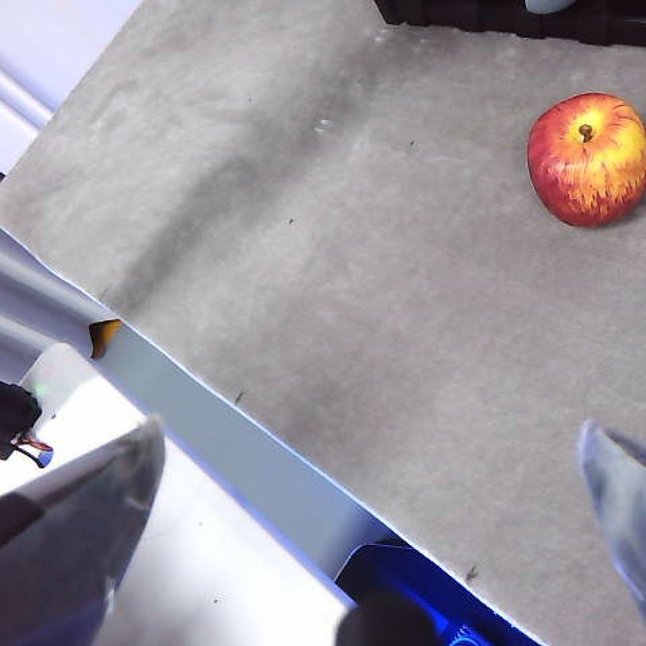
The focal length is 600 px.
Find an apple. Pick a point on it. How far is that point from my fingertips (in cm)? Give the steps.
Where the fingertips would meet: pixel (376, 438), depth ~ 13.4 cm
Apple: pixel (588, 144), depth ~ 35.0 cm
Forward = object depth - fingertip depth = 35.0 - 13.4 = 21.6 cm
Right of the fingertips ~ 12.2 cm
Down from the fingertips ~ -12.7 cm
Total distance = sqrt(forward**2 + right**2 + down**2) = sqrt(21.6**2 + 12.2**2 + (-12.7)**2) = 27.9 cm
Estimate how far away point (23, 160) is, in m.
0.783
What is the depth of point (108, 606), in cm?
11.0
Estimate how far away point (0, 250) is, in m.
1.420
